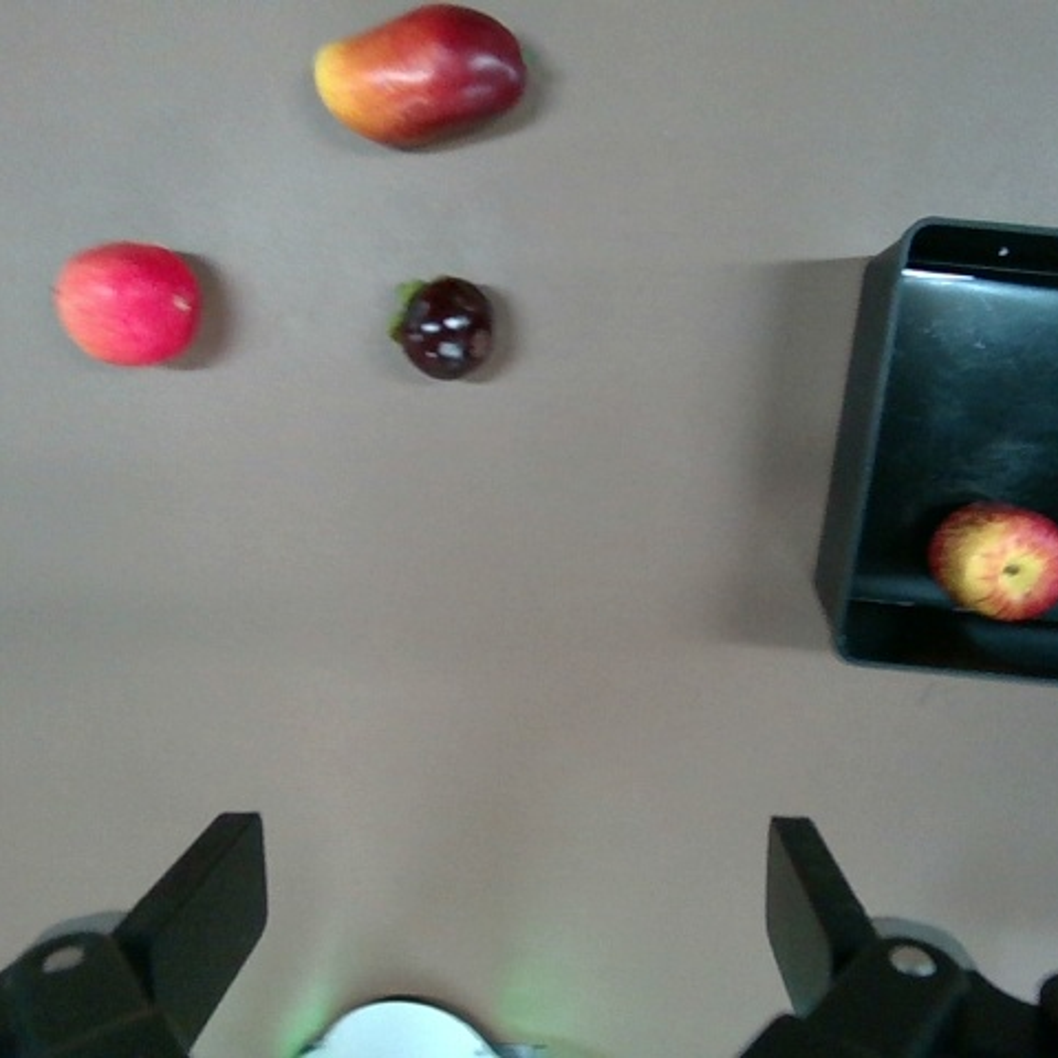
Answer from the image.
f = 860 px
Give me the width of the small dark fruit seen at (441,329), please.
Approx. 2.3 inches.
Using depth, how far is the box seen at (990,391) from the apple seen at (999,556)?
Approx. 4.5 inches.
